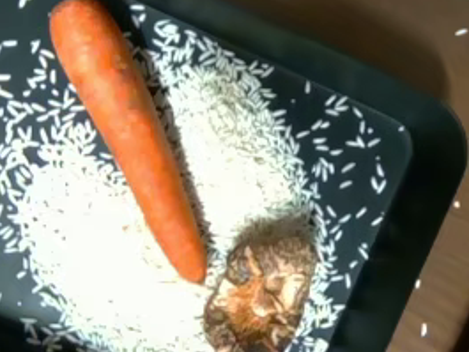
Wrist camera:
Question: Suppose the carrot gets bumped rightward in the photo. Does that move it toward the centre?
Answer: yes

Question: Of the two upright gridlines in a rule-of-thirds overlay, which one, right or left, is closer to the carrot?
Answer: left

